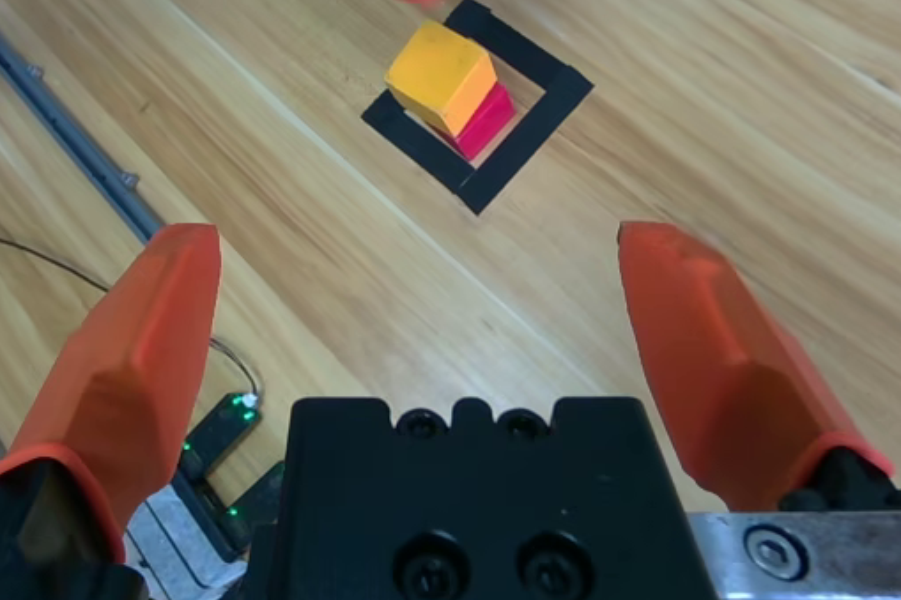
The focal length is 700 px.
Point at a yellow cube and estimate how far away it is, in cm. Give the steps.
Position in the image: (441, 75)
Edge pixels: (404, 50), (481, 104)
Apparent span = sqrt((481 - 404)^2 + (104 - 50)^2) = 94 px
Actual span: about 4.9 cm
Depth = focal length * actual span / apparent span = 700 * 4.9 / 94 = 36.5 cm
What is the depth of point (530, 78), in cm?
41.7
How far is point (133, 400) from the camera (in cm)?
10.0
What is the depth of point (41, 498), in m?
0.079
